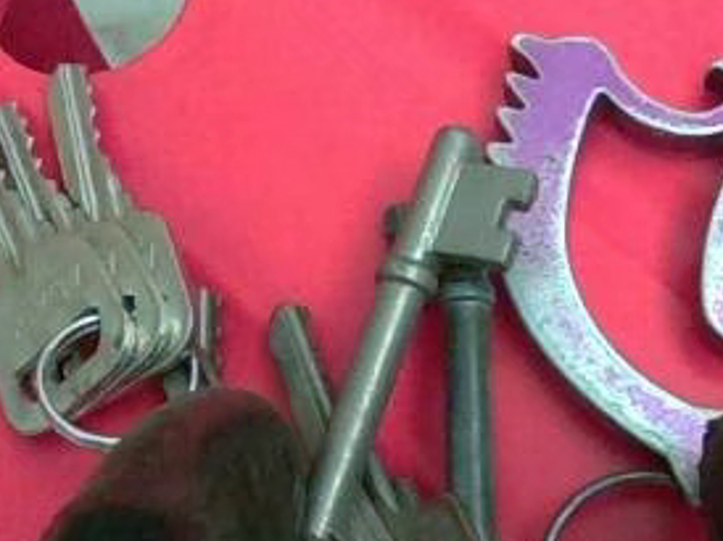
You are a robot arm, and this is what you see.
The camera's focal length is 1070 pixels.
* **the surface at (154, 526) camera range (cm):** 7.0
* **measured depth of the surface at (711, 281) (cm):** 11.4
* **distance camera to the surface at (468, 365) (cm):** 11.2
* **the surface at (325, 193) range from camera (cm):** 13.1
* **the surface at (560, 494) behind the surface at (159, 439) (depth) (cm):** 2.1
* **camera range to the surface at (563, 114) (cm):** 12.5
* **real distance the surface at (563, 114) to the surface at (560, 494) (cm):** 4.5
